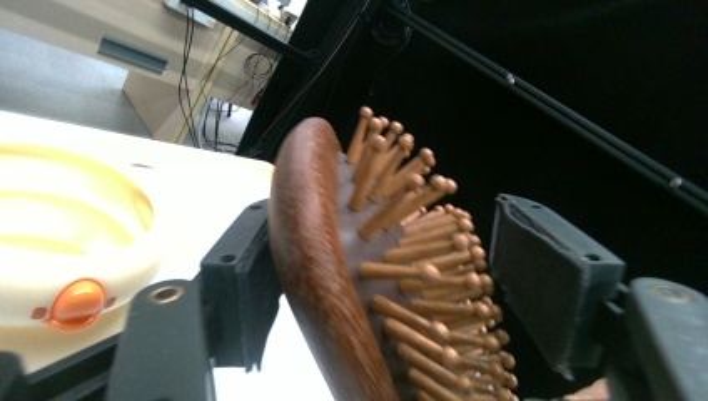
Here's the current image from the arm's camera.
> For the spot at <611, 224> and the orange button @ <79, 301>, whose distance to the camera is larger?
The spot at <611, 224>, it's more distant.
> Tell me the distance from the viewpoint to the spot at <678, 157>.
About 87.9 cm.
> Which lies at a shorter distance from the camera: the spot at <121, 74> or the spot at <12, 263>?
The nearer one is the spot at <12, 263>.
> Check whether the distance from the camera to the spot at <610, 224> is below 200 cm. Return a boolean.
true
> please estimate depth for the spot at <157, 343>
Looks like 5.5 cm.
